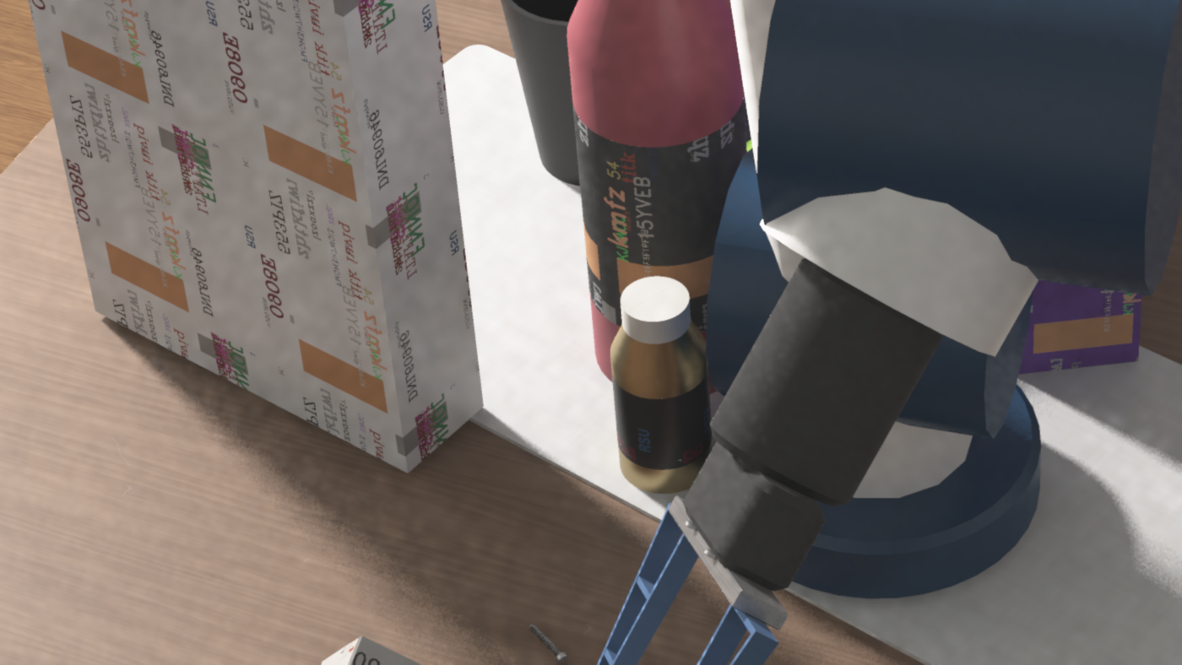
> Find the depth of the bottle located at (660,388).
I'd estimate 1.49 m.
> Find the depth of pixel (865,280).
I'd estimate 1.03 m.
> Find the depth of pixel (469,201).
I'd estimate 1.70 m.
> Find the depth of the bolt located at (550,645).
I'd estimate 1.47 m.
